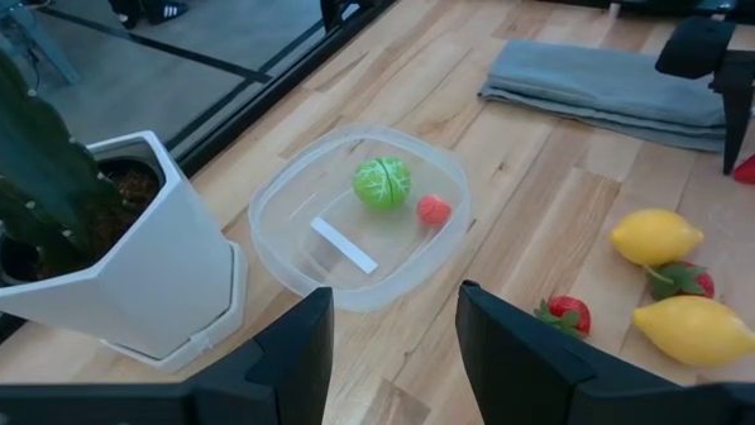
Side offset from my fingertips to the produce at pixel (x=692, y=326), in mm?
The arm's lateral step to align the jaws with the produce at pixel (x=692, y=326) is 198 mm to the right.
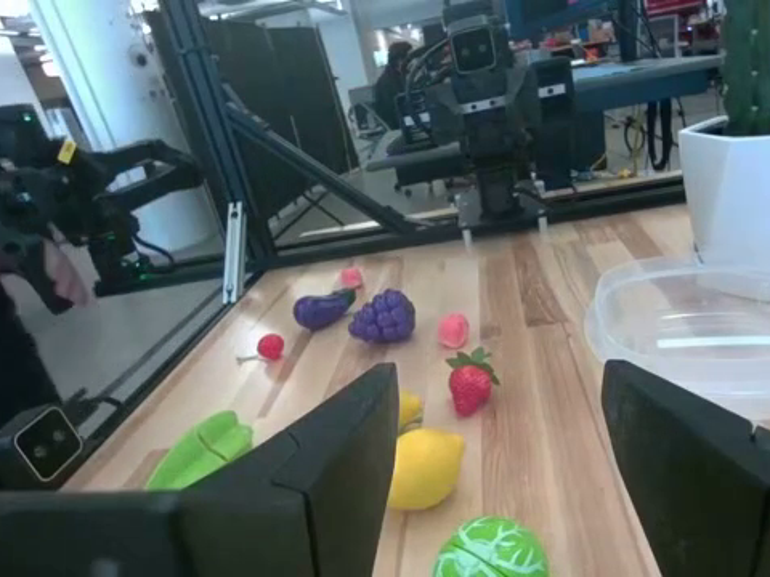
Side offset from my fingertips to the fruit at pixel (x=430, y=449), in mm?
The arm's lateral step to align the jaws with the fruit at pixel (x=430, y=449) is 24 mm to the left.
